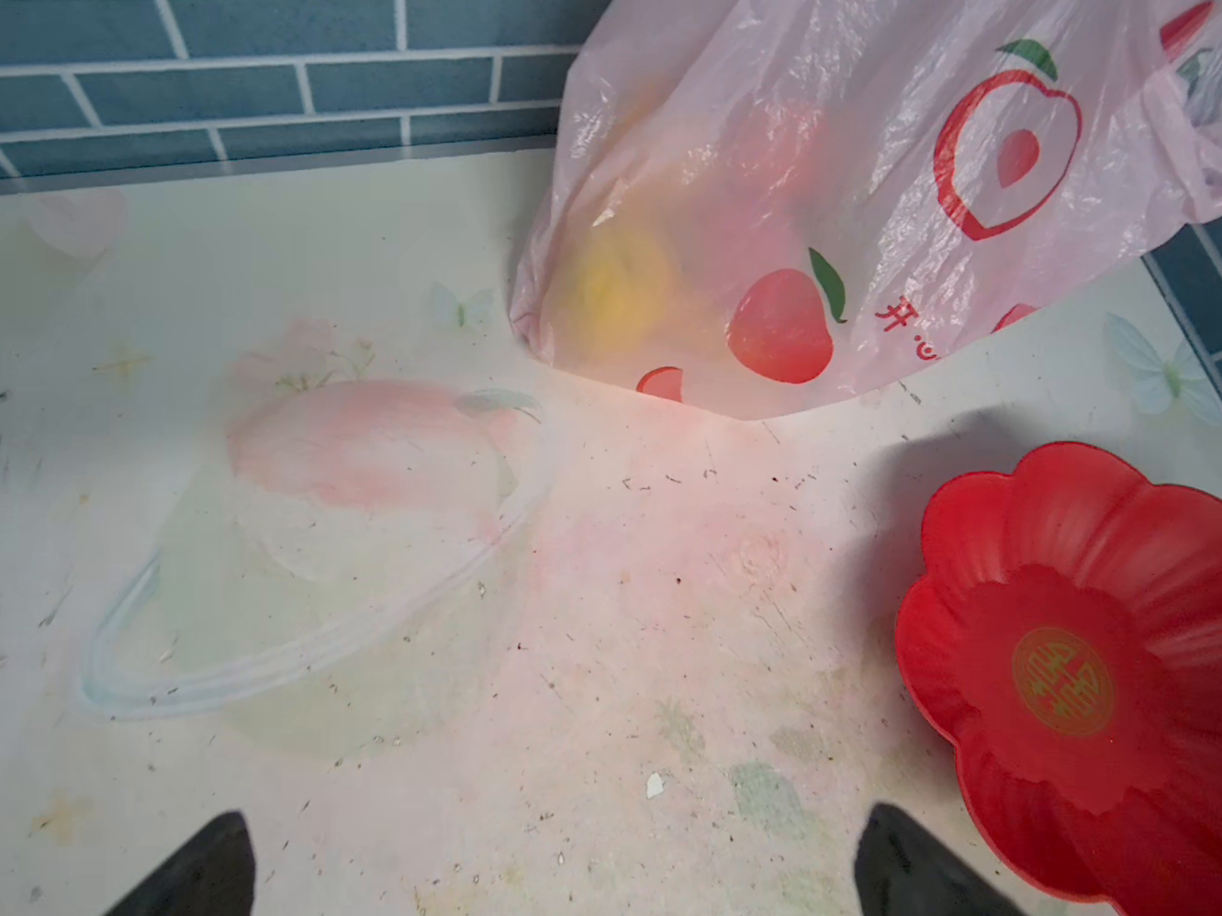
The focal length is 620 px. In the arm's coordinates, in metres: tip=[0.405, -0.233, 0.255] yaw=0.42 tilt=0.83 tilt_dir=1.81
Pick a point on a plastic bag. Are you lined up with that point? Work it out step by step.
Plastic bag: at (915, 93)
Where the gripper would land if lowered straight down: (456, 753)
Gap right in the picture: about 0.166 m
Gap up in the picture: about 0.238 m
Picture right, in the arm's axes = (cos(yaw), sin(yaw)) = (cos(0.42), sin(0.42)) = (0.913, 0.408)
Picture up, in the arm's axes = (-sin(yaw), cos(yaw)) = (-0.408, 0.913)
Move = gap right * picture right + gap up * picture up = 0.166 * (0.913, 0.408) + 0.238 * (-0.408, 0.913) = (0.054, 0.285) m
Target = tip + move = (0.405, -0.233) + (0.054, 0.285) = (0.459, 0.052) m
Length of the move = sqrt(0.054^2 + 0.285^2) = 0.290 m
Lined up (within 0.02 m)? 0.290 >= 0.02, so no
